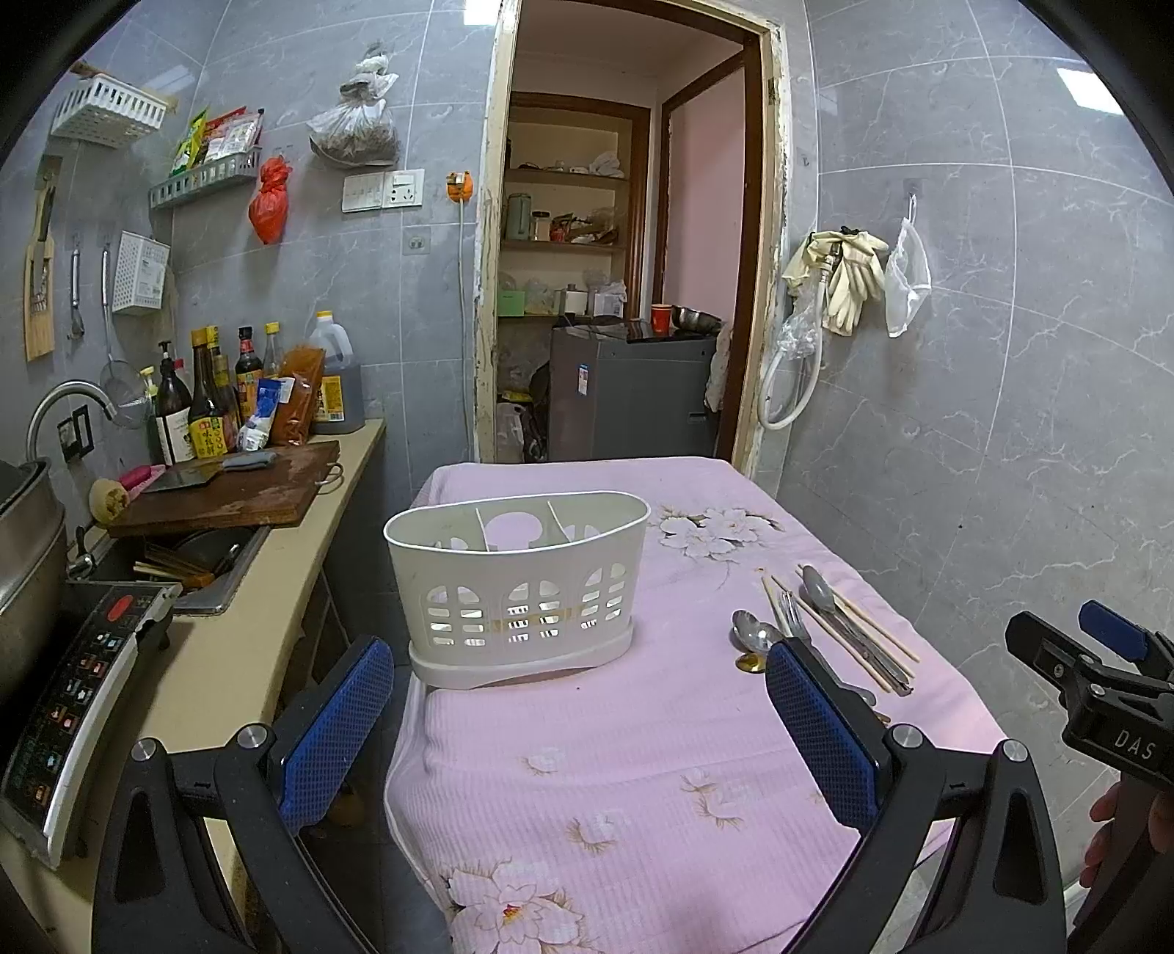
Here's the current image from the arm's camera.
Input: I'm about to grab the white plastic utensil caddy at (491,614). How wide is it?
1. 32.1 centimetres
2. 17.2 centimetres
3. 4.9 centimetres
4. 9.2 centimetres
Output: 2.
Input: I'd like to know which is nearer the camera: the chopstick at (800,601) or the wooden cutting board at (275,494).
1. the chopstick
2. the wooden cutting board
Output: 1.
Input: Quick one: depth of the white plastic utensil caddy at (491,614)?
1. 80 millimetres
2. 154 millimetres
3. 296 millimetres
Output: 3.
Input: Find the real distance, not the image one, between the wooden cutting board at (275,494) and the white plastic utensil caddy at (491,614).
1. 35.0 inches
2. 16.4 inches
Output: 2.
